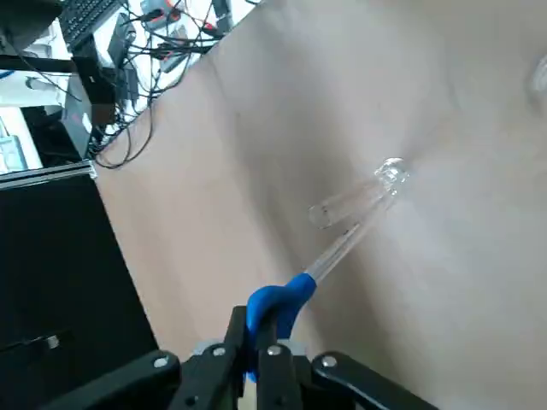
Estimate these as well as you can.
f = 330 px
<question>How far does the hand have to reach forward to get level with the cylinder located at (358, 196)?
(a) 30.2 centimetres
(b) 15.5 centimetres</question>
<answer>a</answer>
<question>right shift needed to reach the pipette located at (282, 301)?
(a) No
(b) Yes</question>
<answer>b</answer>
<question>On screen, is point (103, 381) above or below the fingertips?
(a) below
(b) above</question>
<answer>a</answer>
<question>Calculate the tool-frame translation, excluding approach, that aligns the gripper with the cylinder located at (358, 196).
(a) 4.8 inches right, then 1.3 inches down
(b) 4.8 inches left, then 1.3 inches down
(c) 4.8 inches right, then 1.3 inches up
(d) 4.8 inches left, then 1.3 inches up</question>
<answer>c</answer>
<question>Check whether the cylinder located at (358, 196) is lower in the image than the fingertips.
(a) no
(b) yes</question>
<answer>a</answer>
